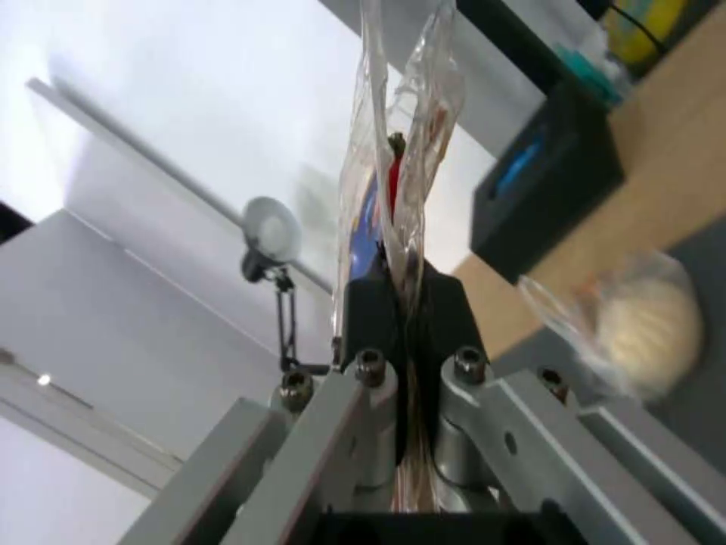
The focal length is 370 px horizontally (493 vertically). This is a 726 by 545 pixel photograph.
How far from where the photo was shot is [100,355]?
40.42 inches

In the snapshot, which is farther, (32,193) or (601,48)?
(32,193)

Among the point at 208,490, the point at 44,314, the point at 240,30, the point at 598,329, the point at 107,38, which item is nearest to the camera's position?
the point at 208,490

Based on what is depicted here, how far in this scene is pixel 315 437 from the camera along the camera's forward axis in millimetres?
70

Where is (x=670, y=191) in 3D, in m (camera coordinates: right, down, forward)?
(0.342, -0.068, 0.411)

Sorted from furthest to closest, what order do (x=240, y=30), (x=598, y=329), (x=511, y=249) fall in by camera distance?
1. (x=240, y=30)
2. (x=511, y=249)
3. (x=598, y=329)

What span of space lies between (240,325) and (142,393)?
1.112 feet

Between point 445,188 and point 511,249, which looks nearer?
point 511,249

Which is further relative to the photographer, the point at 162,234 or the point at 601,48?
the point at 162,234

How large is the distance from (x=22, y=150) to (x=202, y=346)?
0.67 meters

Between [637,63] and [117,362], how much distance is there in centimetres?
138.6

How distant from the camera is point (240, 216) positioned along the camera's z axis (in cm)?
101.3

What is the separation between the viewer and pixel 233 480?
6.7 cm

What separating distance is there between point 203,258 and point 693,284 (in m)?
1.11

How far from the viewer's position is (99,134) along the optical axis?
93.6 cm

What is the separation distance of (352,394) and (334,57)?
0.66 meters

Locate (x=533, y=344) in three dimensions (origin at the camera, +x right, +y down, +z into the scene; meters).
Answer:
(0.234, 0.076, 0.513)

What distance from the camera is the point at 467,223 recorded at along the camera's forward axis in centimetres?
78.0

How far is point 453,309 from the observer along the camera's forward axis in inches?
4.39

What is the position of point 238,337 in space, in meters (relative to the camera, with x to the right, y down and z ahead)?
(-0.440, 0.171, 1.274)

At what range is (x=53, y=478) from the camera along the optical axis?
912mm

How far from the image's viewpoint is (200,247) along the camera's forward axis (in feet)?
3.56

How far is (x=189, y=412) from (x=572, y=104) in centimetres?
109.7
